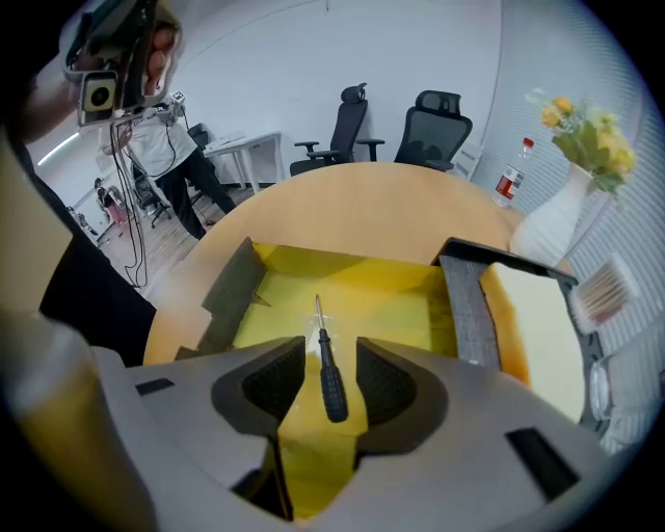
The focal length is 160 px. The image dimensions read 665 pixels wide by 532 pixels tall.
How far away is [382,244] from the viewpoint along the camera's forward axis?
0.218 metres

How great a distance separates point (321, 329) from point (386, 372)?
0.073 meters

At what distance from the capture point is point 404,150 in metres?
1.037

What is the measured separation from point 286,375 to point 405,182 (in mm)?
465

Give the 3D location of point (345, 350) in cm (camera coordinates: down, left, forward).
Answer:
(7.9, -1.0, 12.9)

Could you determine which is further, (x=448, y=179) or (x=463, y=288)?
(x=448, y=179)

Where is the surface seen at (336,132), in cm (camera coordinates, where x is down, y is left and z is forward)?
(-123.6, -2.1, 123.8)

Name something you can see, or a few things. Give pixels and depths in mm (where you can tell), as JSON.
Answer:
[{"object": "yellow container", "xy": [400, 302], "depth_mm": 156}, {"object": "screwdriver", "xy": [328, 378]}]

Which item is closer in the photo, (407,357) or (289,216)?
(407,357)

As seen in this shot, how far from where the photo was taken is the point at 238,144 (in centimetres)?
113.4

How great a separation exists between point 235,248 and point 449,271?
268mm

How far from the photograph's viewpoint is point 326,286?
17.2 cm

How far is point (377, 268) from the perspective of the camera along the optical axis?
0.496ft

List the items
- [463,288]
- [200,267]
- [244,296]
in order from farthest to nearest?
[200,267]
[244,296]
[463,288]

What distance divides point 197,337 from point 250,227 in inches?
7.33

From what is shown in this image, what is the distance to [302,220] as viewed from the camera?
0.839 ft

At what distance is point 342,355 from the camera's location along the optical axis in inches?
4.95

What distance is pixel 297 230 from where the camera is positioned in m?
0.240
